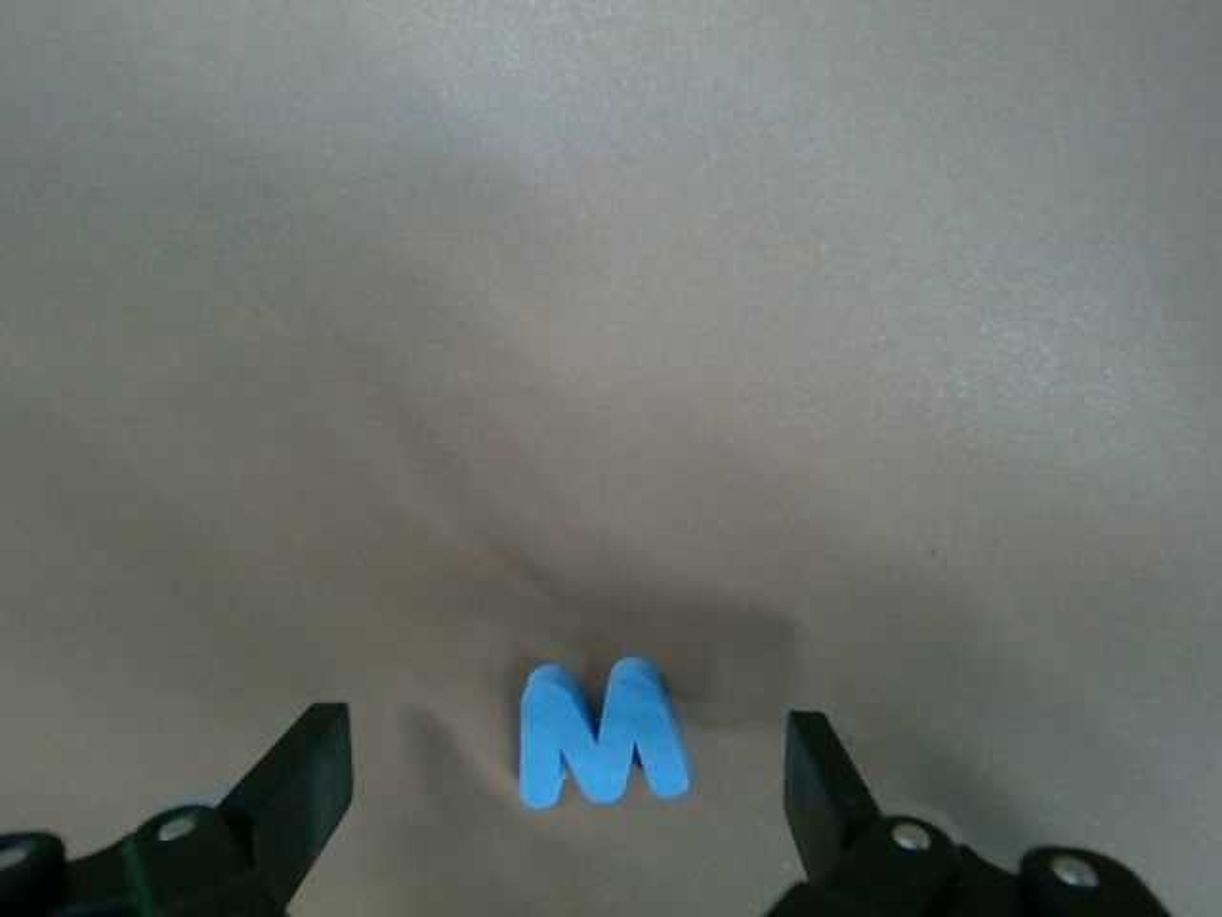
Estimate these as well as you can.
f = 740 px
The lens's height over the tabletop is 15 cm.
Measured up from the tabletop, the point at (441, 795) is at 0 cm.
